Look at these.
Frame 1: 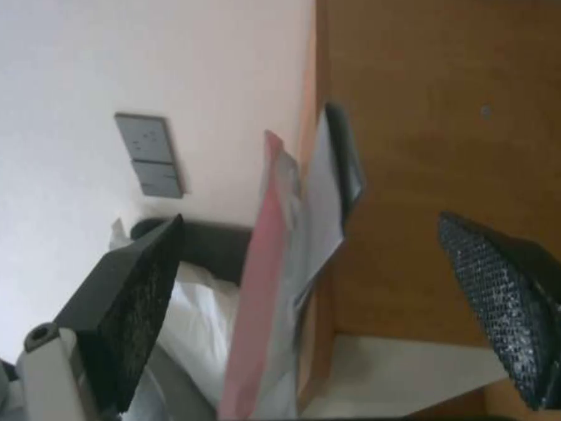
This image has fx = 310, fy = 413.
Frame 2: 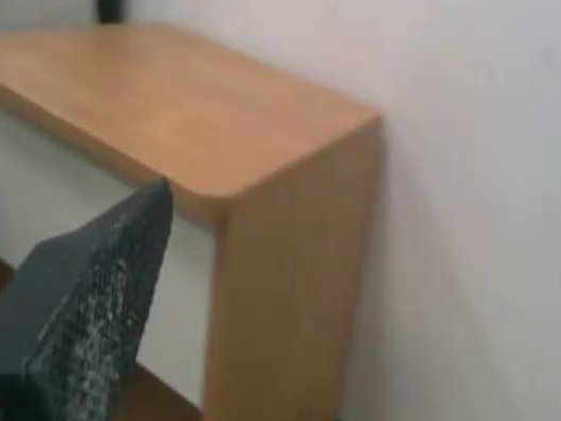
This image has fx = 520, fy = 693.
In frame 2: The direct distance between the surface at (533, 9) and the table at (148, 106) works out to 43.3 centimetres.
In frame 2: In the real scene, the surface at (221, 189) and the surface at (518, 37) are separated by 38.5 centimetres, point to point.
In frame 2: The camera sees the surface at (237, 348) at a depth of 48.7 centimetres.
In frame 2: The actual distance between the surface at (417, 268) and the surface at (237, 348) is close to 32.1 centimetres.
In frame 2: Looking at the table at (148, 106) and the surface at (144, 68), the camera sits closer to the table at (148, 106).
